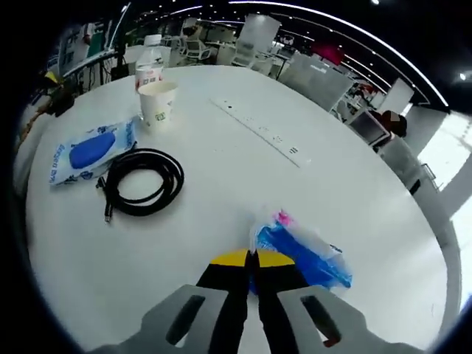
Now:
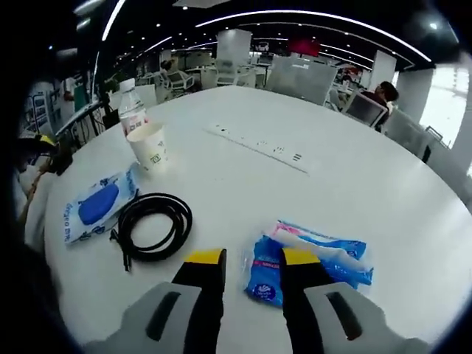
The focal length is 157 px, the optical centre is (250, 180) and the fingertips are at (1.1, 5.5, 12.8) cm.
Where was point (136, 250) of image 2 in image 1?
[121, 201]
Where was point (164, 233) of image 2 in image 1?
[152, 190]
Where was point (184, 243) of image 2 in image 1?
[170, 203]
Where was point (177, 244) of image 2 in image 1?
[163, 203]
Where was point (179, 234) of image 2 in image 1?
[167, 194]
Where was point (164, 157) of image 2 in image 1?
[168, 117]
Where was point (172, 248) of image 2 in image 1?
[158, 206]
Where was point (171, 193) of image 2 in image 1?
[168, 153]
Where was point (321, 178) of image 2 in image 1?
[312, 176]
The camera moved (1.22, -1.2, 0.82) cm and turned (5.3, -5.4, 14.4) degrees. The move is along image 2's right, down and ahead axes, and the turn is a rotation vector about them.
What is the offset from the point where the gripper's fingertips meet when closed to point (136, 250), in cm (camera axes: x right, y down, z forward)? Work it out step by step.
In image 1: (121, 201)
Lens distortion: too large to triangulate
Depth by eye ≈ 14.1 cm
Right of the camera ≈ -14.1 cm
Down from the camera ≈ 8.7 cm
Offset = (right, down, depth) − fingertips = (-14.1, 8.7, 14.1) − (1.1, 5.5, 12.8) = (-15.2, 3.2, 1.3) cm
If I closed now, would that point be between the fingertips? no
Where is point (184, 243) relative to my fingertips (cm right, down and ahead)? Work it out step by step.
In image 1: (170, 203)
Lens distortion: too large to triangulate
Depth by eye ≈ 17.4 cm
Right of the camera ≈ -8.4 cm
Down from the camera ≈ 8.1 cm
Offset = (right, down, depth) − fingertips = (-8.4, 8.1, 17.4) − (1.1, 5.5, 12.8) = (-9.5, 2.6, 4.6) cm
If I closed now, would that point be between the fingertips? no
